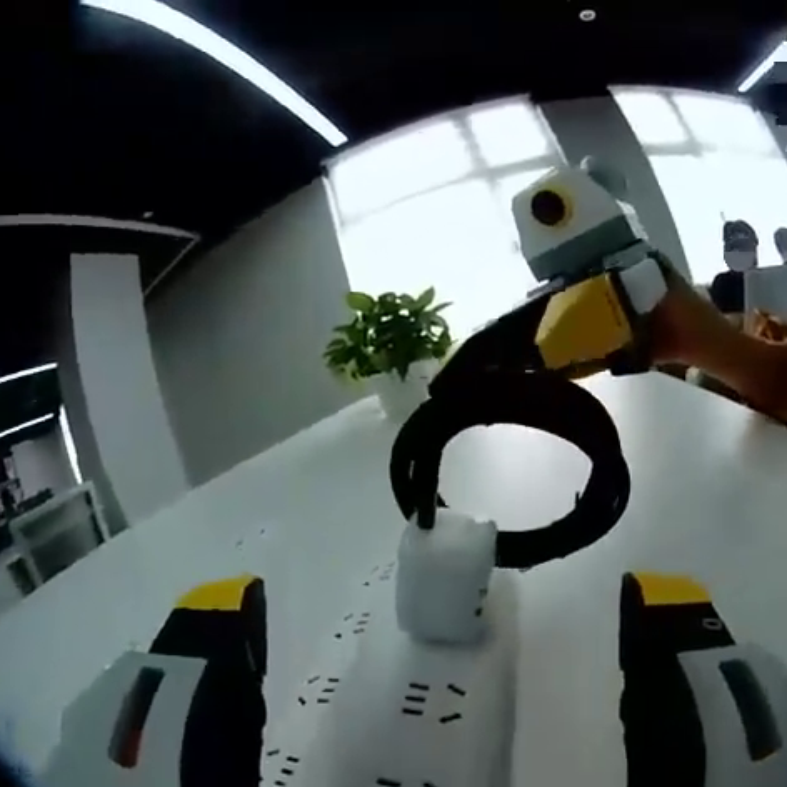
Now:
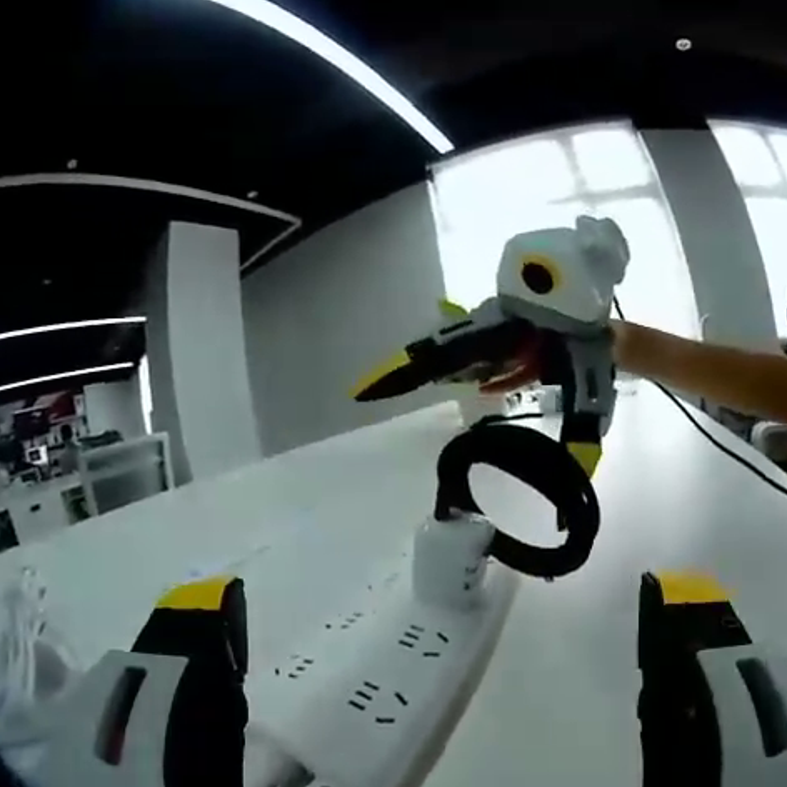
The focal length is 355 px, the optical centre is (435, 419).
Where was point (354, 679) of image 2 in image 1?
[367, 780]
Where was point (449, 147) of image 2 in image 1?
[343, 140]
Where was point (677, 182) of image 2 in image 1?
[579, 149]
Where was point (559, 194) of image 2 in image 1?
[457, 173]
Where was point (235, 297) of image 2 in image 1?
[142, 326]
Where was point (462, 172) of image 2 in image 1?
[357, 164]
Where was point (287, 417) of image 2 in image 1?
[210, 443]
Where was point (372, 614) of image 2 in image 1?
[356, 679]
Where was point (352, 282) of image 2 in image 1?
[256, 292]
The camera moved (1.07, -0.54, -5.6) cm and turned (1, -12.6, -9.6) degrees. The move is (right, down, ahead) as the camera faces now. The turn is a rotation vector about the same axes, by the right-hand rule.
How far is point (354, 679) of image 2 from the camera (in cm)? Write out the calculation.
In image 1: (367, 780)
Lens distortion: too large to triangulate
Depth ~ 12.4 cm
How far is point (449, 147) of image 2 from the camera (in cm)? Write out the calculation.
In image 1: (343, 140)
Lens distortion: too large to triangulate
Depth ~ 196.0 cm
